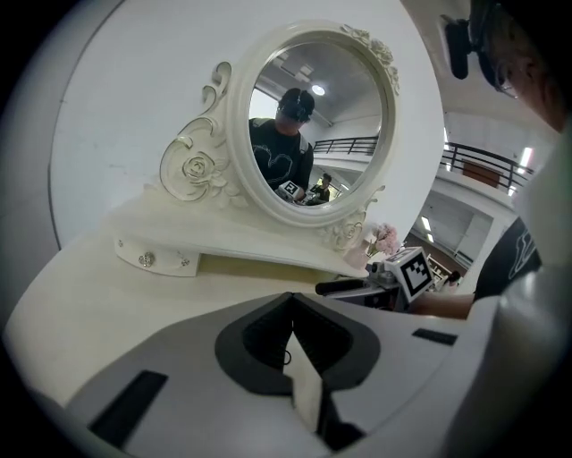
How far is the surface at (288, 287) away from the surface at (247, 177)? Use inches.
12 in

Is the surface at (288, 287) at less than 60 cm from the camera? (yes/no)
Yes

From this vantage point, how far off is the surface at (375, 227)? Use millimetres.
527 mm

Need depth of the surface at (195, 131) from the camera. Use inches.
8 in

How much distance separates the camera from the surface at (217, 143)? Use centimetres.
23 cm

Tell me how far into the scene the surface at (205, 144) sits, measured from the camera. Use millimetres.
222 mm

